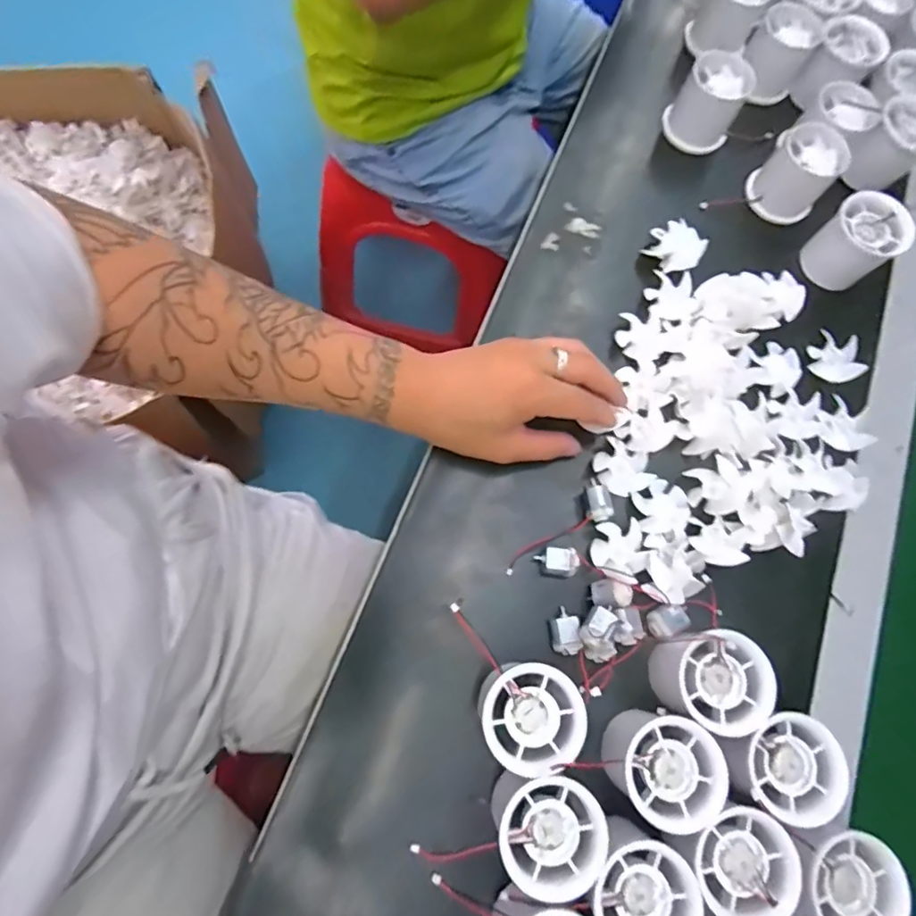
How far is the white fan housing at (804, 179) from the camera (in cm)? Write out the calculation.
Opposite edges: (833, 127), (758, 217)
Real span: about 9.7 cm
Span in pixels = sqrt((833 - 758)^2 + (217 - 127)^2) = 117 px
Focal length: about 550 px
Depth = focal length * real span / span in pixels = 550 * 9.7 / 117 = 45.6 cm
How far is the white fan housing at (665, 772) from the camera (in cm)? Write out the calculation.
Opposite edges: (604, 770), (728, 770)
Real span: about 7.4 cm
Span in pixels = 728 - 604 = 124 px
Depth = focal length * real span / span in pixels = 550 * 7.4 / 124 = 32.8 cm
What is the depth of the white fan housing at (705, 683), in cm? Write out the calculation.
Opposite edges: (649, 682), (777, 682)
Real span: about 7.9 cm
Span in pixels = 777 - 649 = 128 px
Depth = focal length * real span / span in pixels = 550 * 7.9 / 128 = 33.9 cm
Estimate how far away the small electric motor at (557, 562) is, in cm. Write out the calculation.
Opposite edges: (533, 560), (581, 563)
Real span: about 3.2 cm
Span in pixels = sqrt((581 - 533)^2 + (563 - 560)^2) = 48 px
Depth = focal length * real span / span in pixels = 550 * 3.2 / 48 = 36.7 cm
